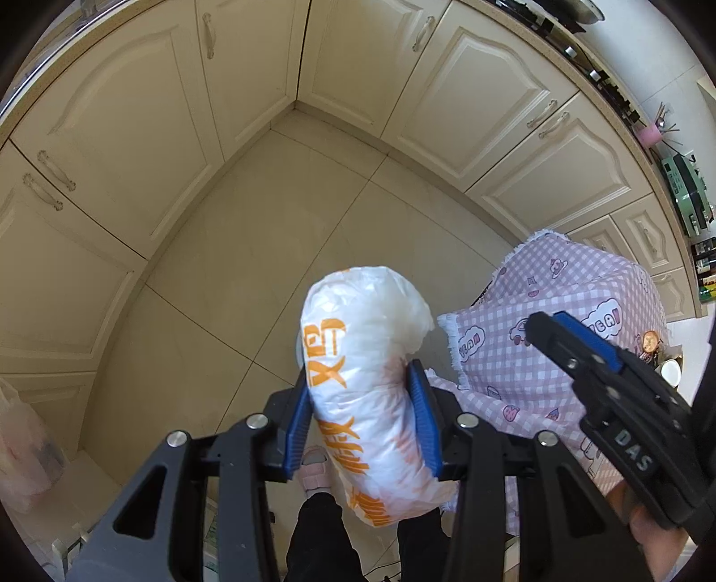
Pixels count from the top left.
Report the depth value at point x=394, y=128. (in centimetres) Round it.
roughly 88 cm
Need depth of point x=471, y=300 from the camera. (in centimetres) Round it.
roughly 102 cm
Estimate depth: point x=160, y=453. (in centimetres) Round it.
roughly 5 cm
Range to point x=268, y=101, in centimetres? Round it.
roughly 77 cm
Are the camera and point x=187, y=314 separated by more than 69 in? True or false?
false
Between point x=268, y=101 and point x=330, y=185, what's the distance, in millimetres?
roughly 413 mm
